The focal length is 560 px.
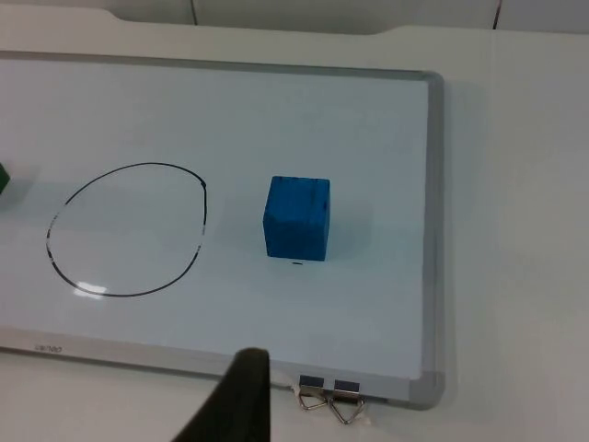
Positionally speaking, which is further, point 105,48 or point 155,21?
point 155,21

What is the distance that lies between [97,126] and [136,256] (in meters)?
0.19

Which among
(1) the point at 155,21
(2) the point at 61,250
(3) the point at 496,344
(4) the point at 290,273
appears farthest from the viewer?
(1) the point at 155,21

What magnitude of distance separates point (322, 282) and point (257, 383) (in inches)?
14.09

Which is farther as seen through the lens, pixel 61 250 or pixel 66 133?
pixel 66 133

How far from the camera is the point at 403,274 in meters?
0.46

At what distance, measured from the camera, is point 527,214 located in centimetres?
49.5

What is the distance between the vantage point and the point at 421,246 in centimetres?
47.5

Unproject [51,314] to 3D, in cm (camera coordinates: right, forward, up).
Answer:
(-19.4, 45.4, -6.2)

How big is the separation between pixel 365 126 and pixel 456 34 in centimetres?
20.7

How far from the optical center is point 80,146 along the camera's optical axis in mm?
583

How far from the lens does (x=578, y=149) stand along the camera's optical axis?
1.781 feet

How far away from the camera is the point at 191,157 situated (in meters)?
0.56

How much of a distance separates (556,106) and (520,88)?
1.68 inches

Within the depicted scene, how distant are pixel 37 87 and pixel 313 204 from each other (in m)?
0.41

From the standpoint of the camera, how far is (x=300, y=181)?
456 millimetres

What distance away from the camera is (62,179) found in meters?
0.55

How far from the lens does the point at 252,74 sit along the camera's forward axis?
0.65m

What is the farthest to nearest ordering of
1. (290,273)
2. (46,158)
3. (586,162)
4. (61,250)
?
(46,158)
(586,162)
(61,250)
(290,273)

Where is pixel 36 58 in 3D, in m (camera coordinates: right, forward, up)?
(-0.316, 0.696, 0.220)

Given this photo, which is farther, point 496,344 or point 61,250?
point 61,250

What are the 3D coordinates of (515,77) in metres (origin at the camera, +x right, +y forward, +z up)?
(0.243, 0.620, 0.175)

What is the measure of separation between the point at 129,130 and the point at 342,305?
1.023ft
